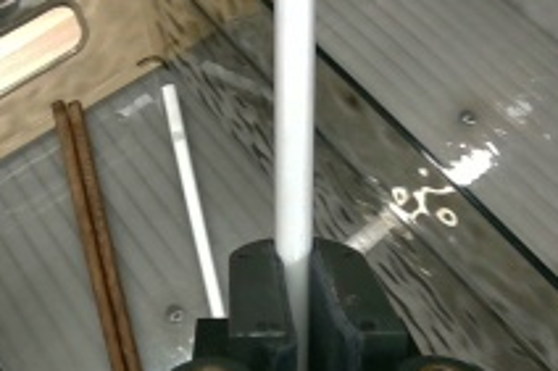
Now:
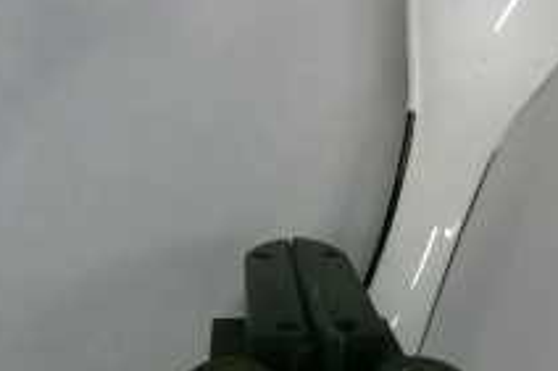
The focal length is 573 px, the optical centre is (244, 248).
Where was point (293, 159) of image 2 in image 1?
out of view
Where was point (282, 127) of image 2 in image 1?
out of view
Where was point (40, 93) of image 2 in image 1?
out of view
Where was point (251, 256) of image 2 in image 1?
on the gripper
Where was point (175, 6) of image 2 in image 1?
out of view
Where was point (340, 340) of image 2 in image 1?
on the gripper
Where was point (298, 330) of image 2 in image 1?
on the gripper
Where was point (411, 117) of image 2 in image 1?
out of view
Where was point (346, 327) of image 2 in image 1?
on the gripper
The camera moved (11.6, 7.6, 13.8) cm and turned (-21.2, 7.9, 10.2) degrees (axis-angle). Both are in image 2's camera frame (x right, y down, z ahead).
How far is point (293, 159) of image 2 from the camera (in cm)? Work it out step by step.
Same point in image 1: out of view, so can't triangulate
Depth ~ 11.7 cm
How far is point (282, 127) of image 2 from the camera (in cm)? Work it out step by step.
Same point in image 1: out of view, so can't triangulate
Depth ~ 11.7 cm
